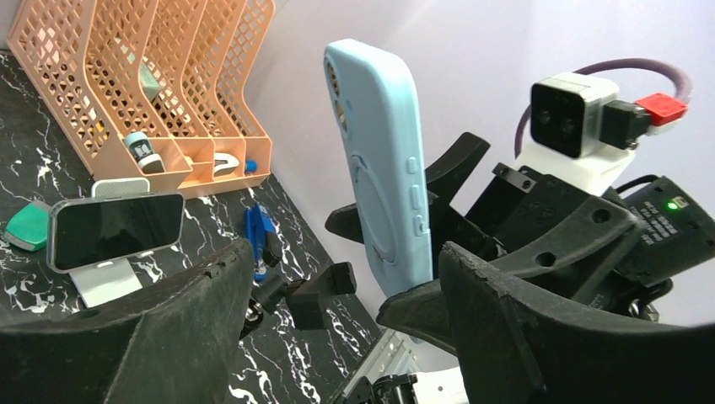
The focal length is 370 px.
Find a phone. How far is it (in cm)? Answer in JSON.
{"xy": [105, 229], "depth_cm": 38.6}
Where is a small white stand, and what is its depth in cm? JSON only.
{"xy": [105, 281], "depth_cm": 43.8}
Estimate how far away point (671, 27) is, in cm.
55.0
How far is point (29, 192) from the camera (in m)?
0.442
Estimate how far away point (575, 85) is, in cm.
20.5
